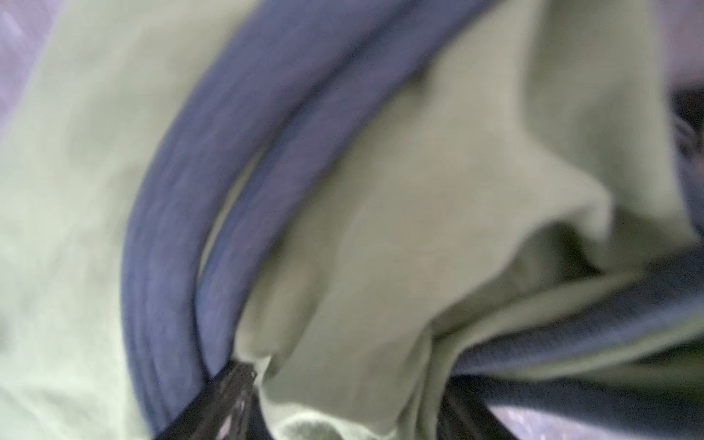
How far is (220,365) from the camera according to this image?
3.50 inches

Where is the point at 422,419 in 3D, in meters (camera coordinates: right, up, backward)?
(0.025, -0.055, -0.073)

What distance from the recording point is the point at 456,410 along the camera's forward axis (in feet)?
0.21

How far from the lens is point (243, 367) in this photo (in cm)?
8.4

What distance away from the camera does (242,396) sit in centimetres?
8.2

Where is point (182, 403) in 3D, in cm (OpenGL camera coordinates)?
(-5.9, -6.6, -9.5)

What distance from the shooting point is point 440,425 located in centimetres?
7.4

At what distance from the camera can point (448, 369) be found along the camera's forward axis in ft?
0.23

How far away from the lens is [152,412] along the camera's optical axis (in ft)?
0.32

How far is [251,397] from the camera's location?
0.279ft

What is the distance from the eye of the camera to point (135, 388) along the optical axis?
0.311 feet

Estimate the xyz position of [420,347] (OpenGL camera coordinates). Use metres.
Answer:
(0.025, -0.035, -0.073)
